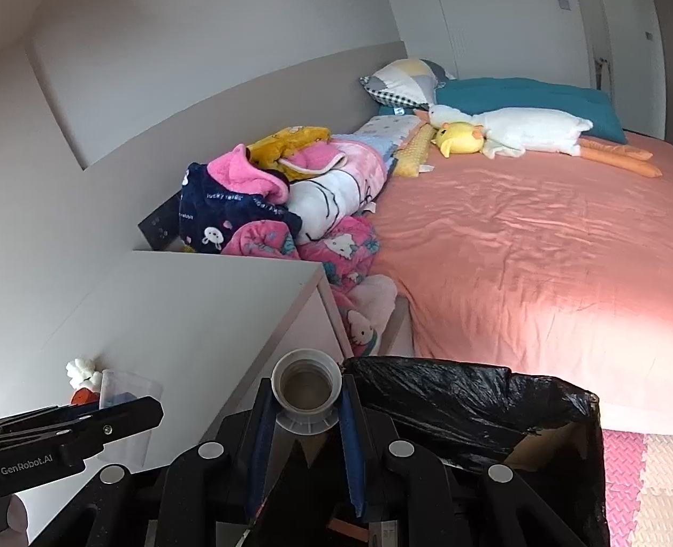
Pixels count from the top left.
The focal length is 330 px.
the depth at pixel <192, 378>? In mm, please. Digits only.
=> 302
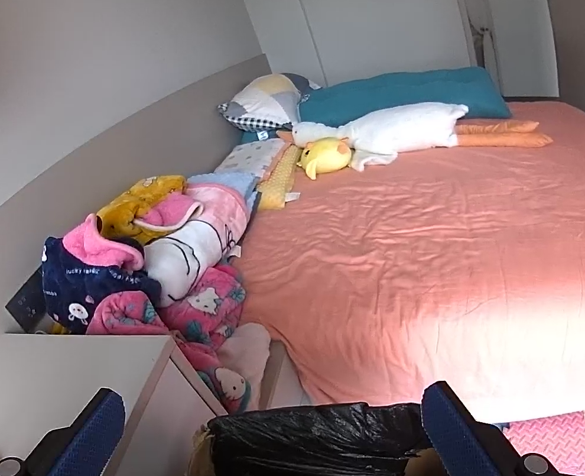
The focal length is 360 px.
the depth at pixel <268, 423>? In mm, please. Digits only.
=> 391
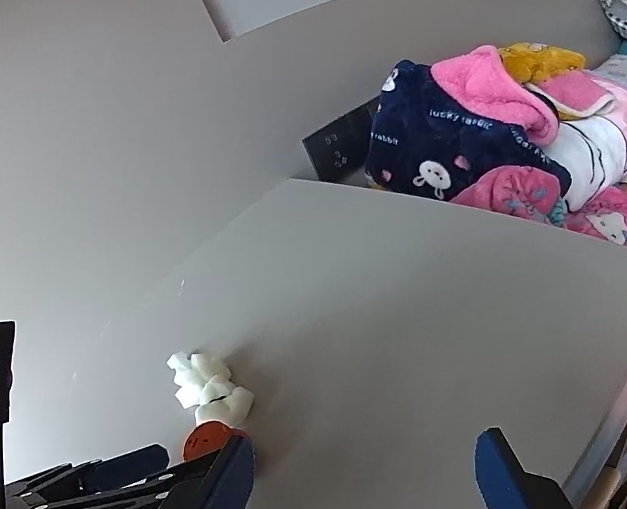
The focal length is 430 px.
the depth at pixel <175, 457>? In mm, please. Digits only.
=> 275
